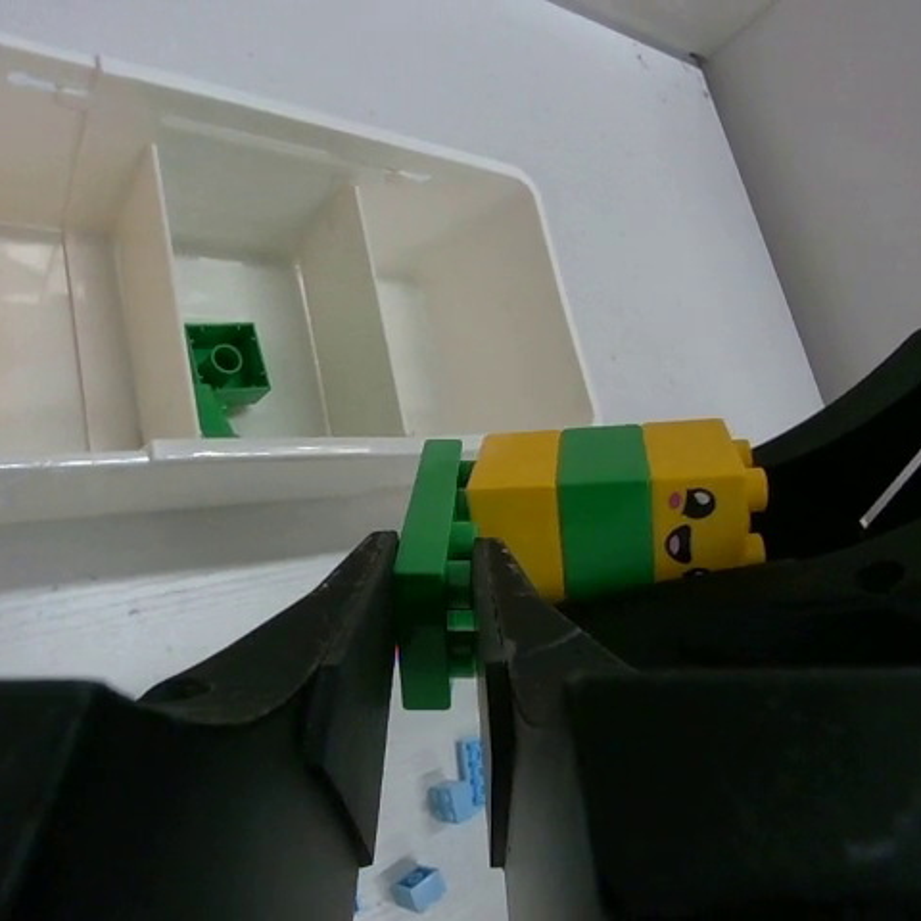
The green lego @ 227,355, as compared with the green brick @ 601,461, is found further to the left in the image.
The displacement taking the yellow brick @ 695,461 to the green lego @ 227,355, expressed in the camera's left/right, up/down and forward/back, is 15.2 centimeters left, 4.7 centimeters up and 16.0 centimeters forward.
